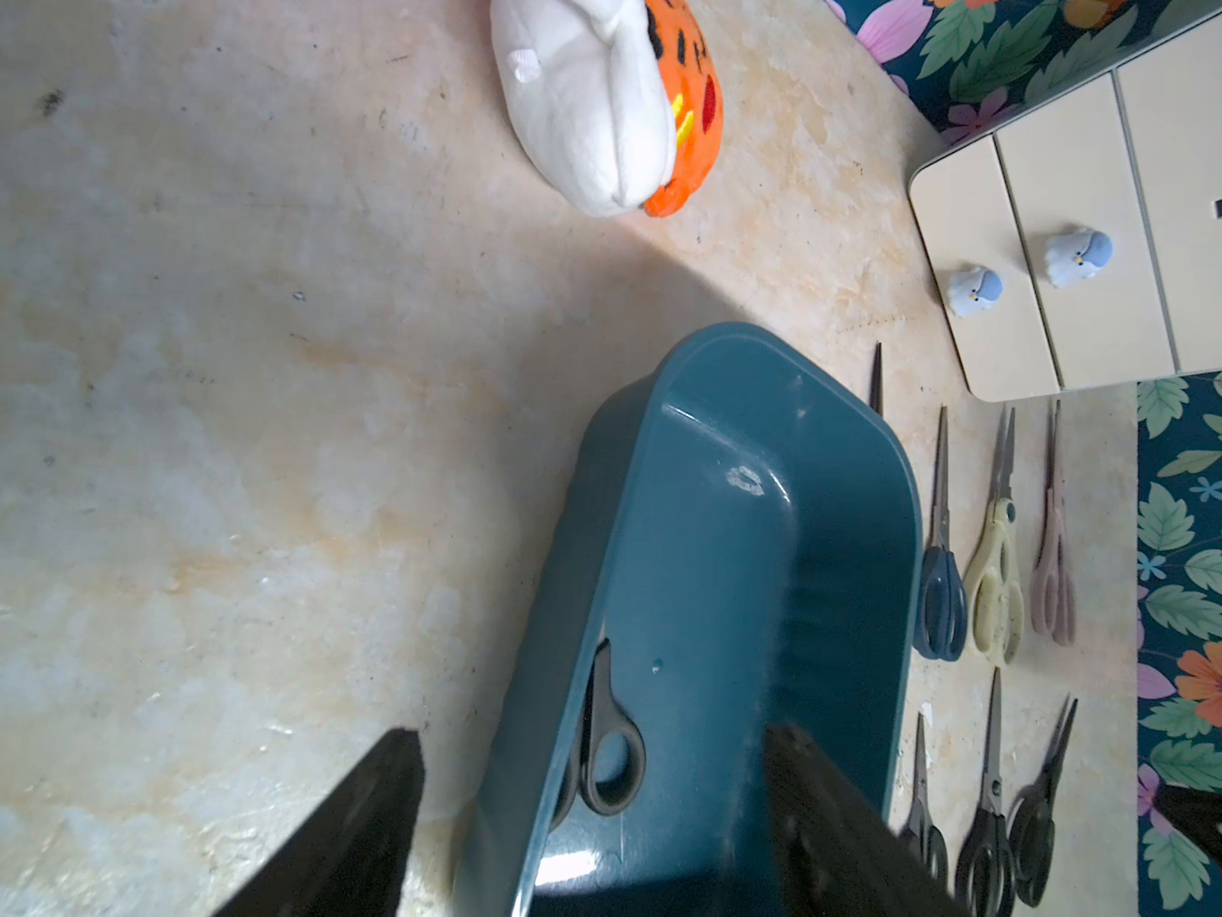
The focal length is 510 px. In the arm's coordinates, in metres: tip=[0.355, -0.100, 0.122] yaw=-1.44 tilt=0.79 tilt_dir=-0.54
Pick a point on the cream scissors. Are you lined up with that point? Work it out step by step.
Cream scissors: at (999, 520)
Spot straight below the gripper: (446, 643)
Error right in the image ≈ 0.424 m
Error up in the image ≈ 0.045 m
Image right, in the arm's axes = (cos(yaw), sin(yaw)) = (cos(-1.44), sin(-1.44)) = (0.130, -0.991)
Image up, in the arm's axes = (-sin(yaw), cos(yaw)) = (0.991, 0.130)
Move = error right · image right + error up · image up = 0.424 · (0.130, -0.991) + 0.045 · (0.991, 0.130) = (0.100, -0.414) m
Goal = tip + move = (0.355, -0.100) + (0.100, -0.414) = (0.455, -0.514) m
Length of the move = √(0.100² + (-0.414)²) = 0.426 m
Lined up (within 0.02 m)? 0.426 ≥ 0.02, so no
